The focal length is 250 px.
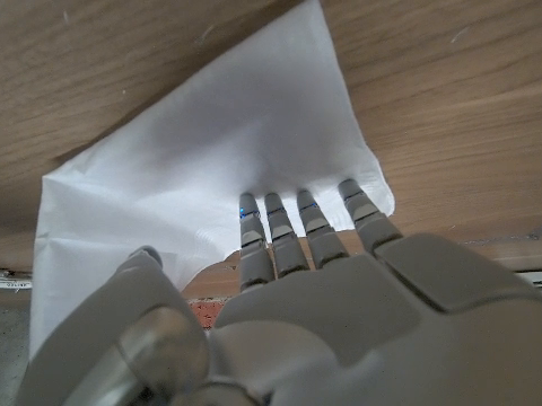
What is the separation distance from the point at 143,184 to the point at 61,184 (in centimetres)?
5.1

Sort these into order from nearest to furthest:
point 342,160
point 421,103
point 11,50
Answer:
point 11,50 → point 421,103 → point 342,160

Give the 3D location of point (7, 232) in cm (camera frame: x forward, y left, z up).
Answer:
(21.6, 24.5, -2.6)

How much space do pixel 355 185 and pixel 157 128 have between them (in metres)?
0.110

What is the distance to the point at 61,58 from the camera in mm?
92

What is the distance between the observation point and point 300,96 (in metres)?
0.113

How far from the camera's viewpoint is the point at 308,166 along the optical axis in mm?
145

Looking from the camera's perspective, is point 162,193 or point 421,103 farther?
point 162,193

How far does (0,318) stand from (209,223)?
0.919m

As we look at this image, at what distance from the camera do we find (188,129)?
122 millimetres

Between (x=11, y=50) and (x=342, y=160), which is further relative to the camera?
(x=342, y=160)

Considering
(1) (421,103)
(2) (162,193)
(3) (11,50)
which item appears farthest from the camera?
(2) (162,193)

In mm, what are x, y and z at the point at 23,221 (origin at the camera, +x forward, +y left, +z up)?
(199, 210, -15)

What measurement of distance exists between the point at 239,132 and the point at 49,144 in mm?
105

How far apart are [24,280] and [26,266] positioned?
80 mm

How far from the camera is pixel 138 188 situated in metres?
0.157

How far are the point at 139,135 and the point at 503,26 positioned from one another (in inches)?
5.95

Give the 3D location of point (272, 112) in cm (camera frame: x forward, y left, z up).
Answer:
(11.8, 0.0, 3.9)

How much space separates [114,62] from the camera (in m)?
0.095

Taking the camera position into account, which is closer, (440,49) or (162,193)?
(440,49)

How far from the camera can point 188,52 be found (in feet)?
0.309

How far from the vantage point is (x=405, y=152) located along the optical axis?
0.480ft

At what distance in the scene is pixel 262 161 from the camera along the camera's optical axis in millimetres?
142
